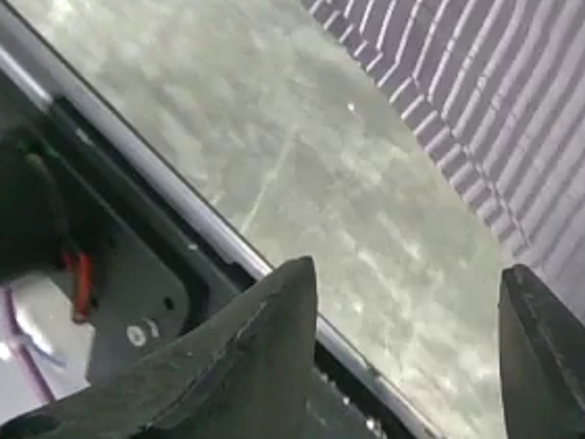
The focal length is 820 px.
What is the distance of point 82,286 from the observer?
39.2cm

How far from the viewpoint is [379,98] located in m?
0.259

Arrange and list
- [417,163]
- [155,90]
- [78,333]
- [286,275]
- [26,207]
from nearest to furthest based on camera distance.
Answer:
[286,275], [417,163], [155,90], [26,207], [78,333]

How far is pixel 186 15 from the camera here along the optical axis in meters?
0.310

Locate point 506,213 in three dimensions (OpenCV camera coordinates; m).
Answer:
(0.064, -0.002, 0.239)

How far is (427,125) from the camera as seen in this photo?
24.9 centimetres

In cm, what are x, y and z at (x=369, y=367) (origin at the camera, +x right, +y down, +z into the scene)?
(2.9, 5.4, 30.3)

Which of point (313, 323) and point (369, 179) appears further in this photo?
point (369, 179)

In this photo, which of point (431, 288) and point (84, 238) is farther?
point (84, 238)

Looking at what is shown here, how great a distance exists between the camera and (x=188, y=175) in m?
0.341

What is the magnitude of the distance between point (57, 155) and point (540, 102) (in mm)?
234

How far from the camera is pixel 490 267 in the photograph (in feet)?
0.820

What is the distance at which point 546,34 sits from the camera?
212 mm

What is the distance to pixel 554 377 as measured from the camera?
8.9 centimetres

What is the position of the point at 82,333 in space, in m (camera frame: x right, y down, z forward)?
(-0.101, 0.056, 0.428)

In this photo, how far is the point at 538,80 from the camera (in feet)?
0.715

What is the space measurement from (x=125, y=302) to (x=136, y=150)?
0.225ft

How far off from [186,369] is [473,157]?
0.162 m

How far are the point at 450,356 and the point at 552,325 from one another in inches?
6.75

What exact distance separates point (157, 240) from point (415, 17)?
16.4 centimetres

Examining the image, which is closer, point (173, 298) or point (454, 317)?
point (454, 317)

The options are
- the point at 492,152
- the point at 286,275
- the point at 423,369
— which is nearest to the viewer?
the point at 286,275

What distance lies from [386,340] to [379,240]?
38mm
